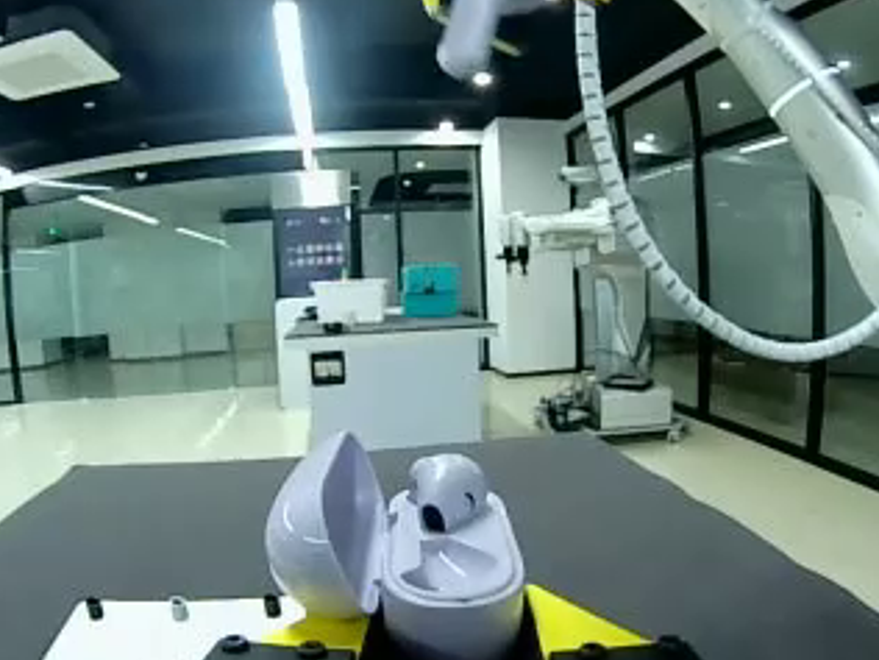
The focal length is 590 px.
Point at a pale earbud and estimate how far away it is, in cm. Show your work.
Position in the image: (446, 480)
Edges: (413, 494), (488, 494)
Apparent size = 488 − 413 = 75 px
Actual size ≈ 1.6 cm
Depth = focal length × actual size / apparent size = 590 × 1.6 / 75 = 12.6 cm
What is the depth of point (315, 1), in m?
3.028
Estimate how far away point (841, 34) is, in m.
2.075
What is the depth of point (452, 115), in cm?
494.5
